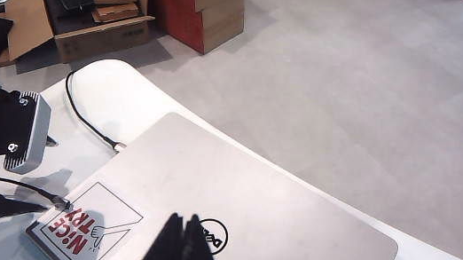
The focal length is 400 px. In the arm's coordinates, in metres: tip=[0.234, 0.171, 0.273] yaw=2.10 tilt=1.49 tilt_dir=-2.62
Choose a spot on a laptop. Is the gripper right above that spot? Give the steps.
Laptop: at (290, 219)
Spot straight below the gripper: below the image
Error right in the image: about 0.086 m
Error up in the image: about 0.209 m
Image right, in the arm's axes = (cos(yaw), sin(yaw)) = (cos(2.10), sin(2.10)) = (-0.505, 0.863)
Image up, in the arm's axes = (-sin(yaw), cos(yaw)) = (-0.863, -0.505)
Move = error right * image right + error up * image up = 0.086 * (-0.505, 0.863) + 0.209 * (-0.863, -0.505) = (-0.224, -0.031) m
New position = tip + move = (0.234, 0.171) + (-0.224, -0.031) = (0.010, 0.140) m
Distance to move = sqrt((-0.224)^2 + (-0.031)^2) = 0.226 m
Lined up (within 0.02 m)? 0.226 >= 0.02, so no
